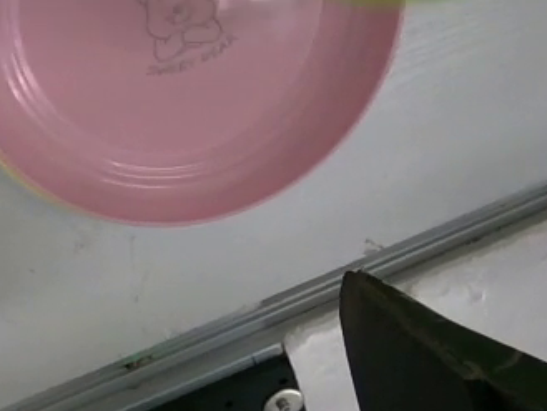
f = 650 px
### So how far away from us is point (386, 42) in this picture?
Point (386, 42) sits about 31.2 cm away.

### depth of point (37, 320) relative to point (276, 17), how much more
The gap is 5.2 cm.

### Measure point (45, 295) to point (270, 217), straight line.
Close to 13.9 cm.

### Depth to point (434, 84), please.
Depth: 38.9 cm.

### Is point (325, 273) nearer to the point the photo was taken from than point (45, 295)? Yes or no?
no

